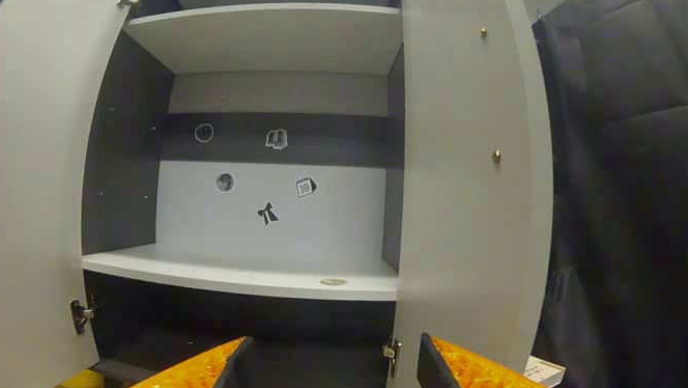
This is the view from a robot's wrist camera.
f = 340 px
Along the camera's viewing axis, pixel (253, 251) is 65cm out.
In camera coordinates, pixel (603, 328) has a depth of 68cm.
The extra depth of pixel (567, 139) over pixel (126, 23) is 52cm.
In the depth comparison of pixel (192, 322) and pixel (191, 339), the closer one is pixel (191, 339).
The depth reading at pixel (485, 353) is 15cm.
